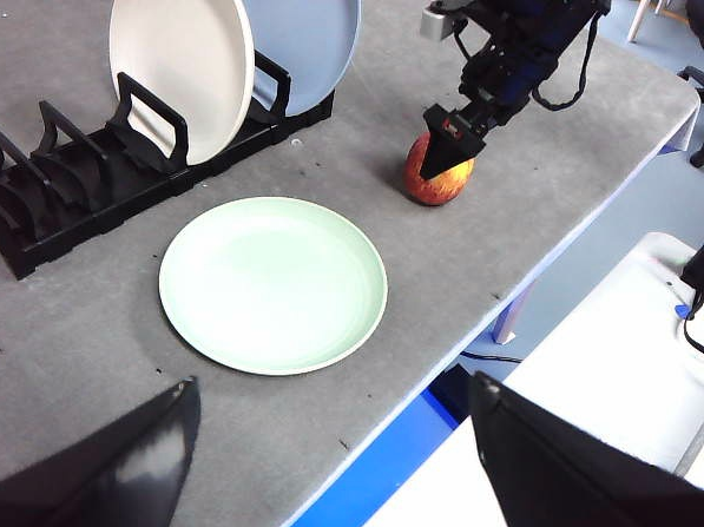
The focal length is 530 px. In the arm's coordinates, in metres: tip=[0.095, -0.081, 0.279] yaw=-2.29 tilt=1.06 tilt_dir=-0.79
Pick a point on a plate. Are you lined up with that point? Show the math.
Plate: pixel (272, 283)
Where the gripper would land if lowered straight down: below the image
Error right in the image ≈ -0.024 m
Error up in the image ≈ 0.254 m
Image right, in the arm's axes = (cos(yaw), sin(yaw)) = (cos(-2.29), sin(-2.29)) = (-0.659, -0.752)
Image up, in the arm's axes = (-sin(yaw), cos(yaw)) = (0.752, -0.659)
Move = error right · image right + error up · image up = -0.024 · (-0.659, -0.752) + 0.254 · (0.752, -0.659) = (0.207, -0.149) m
Target = tip + move = (0.095, -0.081) + (0.207, -0.149) = (0.302, -0.230) m
Length of the move = √(0.207² + (-0.149)²) = 0.255 m
Lined up (within 0.02 m)? 0.255 ≥ 0.02, so no
